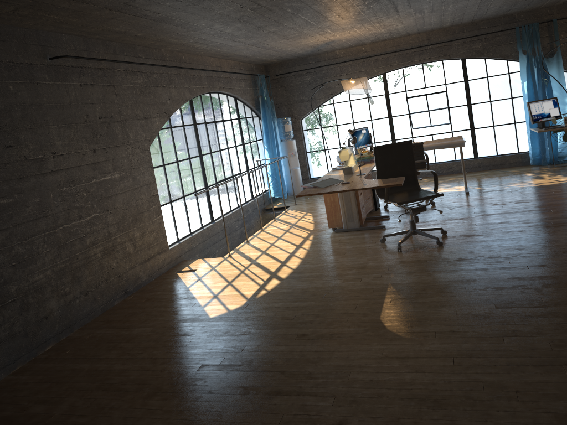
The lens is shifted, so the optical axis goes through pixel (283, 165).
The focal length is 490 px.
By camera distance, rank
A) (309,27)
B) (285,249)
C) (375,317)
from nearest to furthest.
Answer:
(375,317) < (285,249) < (309,27)

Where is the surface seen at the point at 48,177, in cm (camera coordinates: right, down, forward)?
(-192, 10, 399)

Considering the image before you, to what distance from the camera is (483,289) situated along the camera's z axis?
3.53 metres

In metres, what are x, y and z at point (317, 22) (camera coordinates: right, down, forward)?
(0.41, -1.71, 5.88)

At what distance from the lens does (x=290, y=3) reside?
4.65 meters

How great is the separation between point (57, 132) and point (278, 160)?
153 inches

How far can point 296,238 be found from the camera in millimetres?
5900

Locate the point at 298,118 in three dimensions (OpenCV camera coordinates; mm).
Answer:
(281, -897, 9344)

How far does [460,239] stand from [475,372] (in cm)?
243

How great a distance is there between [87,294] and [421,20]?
220 inches

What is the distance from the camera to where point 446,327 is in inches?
120

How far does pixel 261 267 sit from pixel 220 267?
52 cm

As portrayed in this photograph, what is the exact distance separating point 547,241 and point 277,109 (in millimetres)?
5943

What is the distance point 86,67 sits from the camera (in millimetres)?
4590

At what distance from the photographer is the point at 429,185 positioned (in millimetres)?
7949

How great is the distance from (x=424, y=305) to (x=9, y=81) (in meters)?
3.51

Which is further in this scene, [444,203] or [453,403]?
[444,203]

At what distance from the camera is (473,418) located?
217cm

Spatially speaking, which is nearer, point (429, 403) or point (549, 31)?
point (429, 403)

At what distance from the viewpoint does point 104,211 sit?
15.0 feet

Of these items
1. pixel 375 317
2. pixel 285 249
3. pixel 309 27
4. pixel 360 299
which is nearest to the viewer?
pixel 375 317

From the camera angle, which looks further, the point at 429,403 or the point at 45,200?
the point at 45,200

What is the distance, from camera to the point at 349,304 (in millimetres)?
3658
